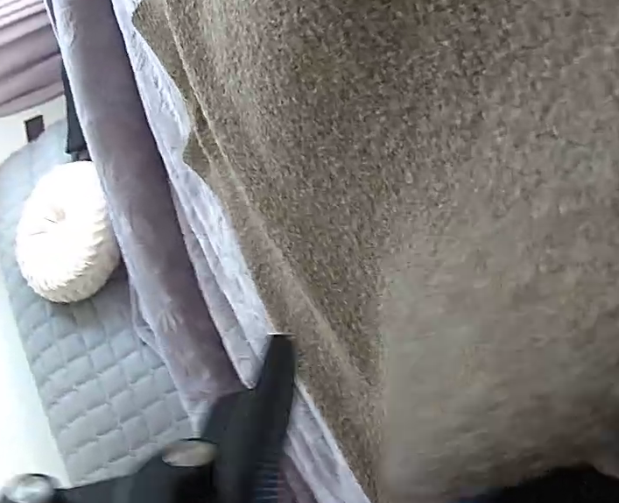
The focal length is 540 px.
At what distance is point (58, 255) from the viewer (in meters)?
1.24

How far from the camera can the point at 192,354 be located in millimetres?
540

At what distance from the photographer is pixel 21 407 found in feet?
4.67

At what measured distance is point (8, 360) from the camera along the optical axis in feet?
4.88

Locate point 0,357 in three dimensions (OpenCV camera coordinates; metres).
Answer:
(-0.982, 0.347, 1.487)

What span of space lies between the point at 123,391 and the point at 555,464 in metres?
1.25

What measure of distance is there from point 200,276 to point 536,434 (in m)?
0.44

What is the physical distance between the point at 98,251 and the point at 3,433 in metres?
0.72

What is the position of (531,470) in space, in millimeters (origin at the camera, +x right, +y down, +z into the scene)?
(36, 37, 79)

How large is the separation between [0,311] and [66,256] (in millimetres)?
559

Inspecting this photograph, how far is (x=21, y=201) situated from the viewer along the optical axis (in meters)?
1.46

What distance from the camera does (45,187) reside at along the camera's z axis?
1322 mm

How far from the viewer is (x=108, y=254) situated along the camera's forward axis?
1.24 meters

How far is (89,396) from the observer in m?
1.21

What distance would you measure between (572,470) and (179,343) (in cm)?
50.2

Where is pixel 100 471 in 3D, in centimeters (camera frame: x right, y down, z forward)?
(-50.1, 52.1, 113.5)

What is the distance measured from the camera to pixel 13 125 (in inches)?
74.82
